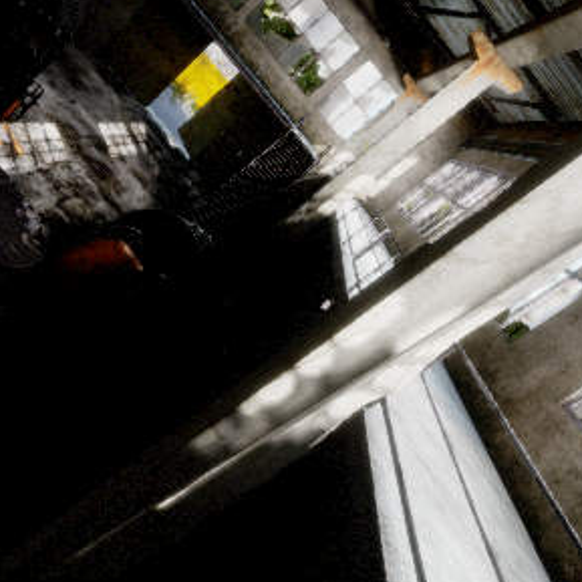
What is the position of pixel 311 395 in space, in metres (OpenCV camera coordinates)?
(0.09, 0.58, 3.58)

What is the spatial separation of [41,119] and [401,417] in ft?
42.7

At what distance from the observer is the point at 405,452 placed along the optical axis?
13.7ft

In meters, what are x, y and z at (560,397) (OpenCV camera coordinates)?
(2.90, 1.18, 7.51)

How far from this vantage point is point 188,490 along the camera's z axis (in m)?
3.76

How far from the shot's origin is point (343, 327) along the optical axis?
3506 mm

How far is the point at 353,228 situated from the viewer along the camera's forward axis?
13703 mm

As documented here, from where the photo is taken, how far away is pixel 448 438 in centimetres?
311

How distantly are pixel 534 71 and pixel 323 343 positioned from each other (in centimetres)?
1572

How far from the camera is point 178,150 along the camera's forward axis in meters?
25.3

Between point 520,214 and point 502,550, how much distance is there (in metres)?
2.58

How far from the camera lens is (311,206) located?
12.3 metres

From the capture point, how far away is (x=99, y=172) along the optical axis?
15.8 meters

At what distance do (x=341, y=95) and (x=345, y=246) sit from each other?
6804 cm

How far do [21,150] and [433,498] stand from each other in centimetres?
1141

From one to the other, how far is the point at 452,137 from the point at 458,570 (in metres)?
23.2

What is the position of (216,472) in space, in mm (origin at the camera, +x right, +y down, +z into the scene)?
(-451, 1063, 3722)

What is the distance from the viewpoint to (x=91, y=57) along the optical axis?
23.4m
